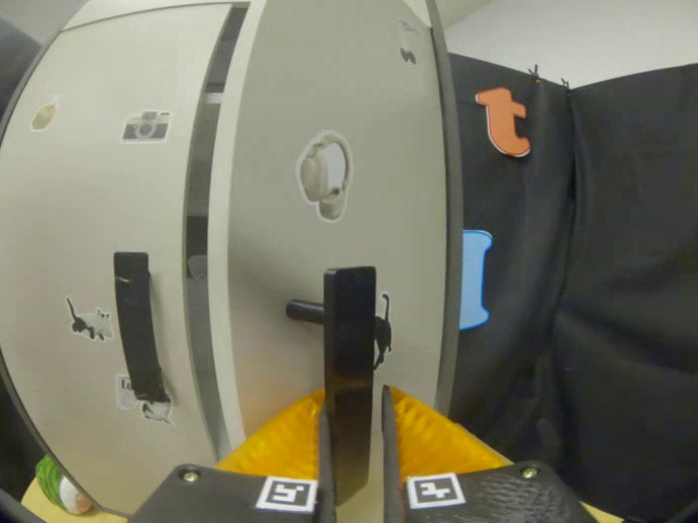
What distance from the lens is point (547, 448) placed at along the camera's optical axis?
0.848 metres

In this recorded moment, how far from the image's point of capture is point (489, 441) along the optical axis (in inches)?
36.12

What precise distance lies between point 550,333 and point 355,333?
107.4 cm

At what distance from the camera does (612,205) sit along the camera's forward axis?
763 mm

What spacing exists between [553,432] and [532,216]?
89.1 cm

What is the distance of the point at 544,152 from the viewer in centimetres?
86.0

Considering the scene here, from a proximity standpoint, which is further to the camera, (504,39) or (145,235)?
(504,39)

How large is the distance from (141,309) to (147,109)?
0.203 m

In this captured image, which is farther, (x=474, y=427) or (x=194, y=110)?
(x=474, y=427)

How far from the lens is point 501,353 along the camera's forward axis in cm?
84.6

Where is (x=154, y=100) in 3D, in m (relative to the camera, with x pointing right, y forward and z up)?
(-0.183, 0.226, 0.169)

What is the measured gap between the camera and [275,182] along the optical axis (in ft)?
0.460

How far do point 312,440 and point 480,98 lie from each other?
1059 millimetres

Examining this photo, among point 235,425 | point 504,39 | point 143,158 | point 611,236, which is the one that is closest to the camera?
point 235,425

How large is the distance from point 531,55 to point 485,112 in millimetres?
840

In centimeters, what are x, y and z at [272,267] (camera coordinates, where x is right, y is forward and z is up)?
(-3.4, 13.9, -0.3)

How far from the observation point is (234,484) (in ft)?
0.205

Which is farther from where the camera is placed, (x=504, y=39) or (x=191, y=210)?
(x=504, y=39)

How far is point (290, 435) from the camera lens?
0.330 ft

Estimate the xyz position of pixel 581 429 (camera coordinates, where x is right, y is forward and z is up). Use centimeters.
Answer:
(78.2, 74.5, -65.5)

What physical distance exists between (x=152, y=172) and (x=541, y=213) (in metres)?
0.985

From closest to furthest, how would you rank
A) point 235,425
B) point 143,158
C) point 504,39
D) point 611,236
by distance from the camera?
1. point 235,425
2. point 143,158
3. point 611,236
4. point 504,39

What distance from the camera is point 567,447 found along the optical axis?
785 mm
